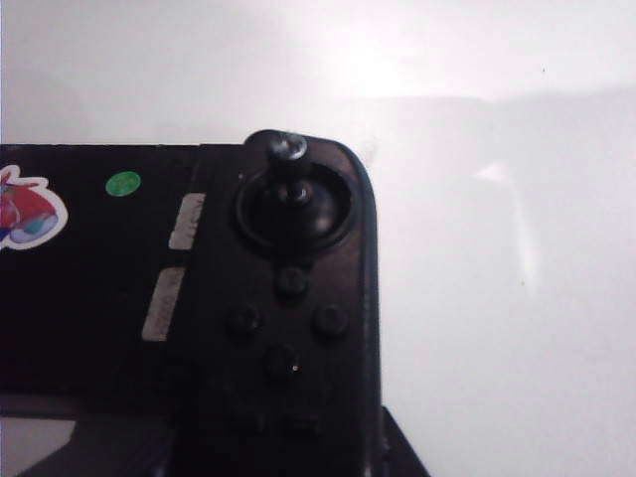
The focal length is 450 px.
As for the surface at (187, 153) and the surface at (173, 419), the farther away is the surface at (187, 153).
Looking through the camera, the surface at (359, 23) is about 21 cm away.
The surface at (403, 314) sits 14 cm from the camera.
The surface at (537, 81) lies at roughly 18 cm from the camera.
Measured from the camera, the farther of the surface at (580, 273) and the surface at (367, 79) is the surface at (367, 79).
The straight-line distance between the surface at (173, 419) and the surface at (403, 314) is 7 cm.
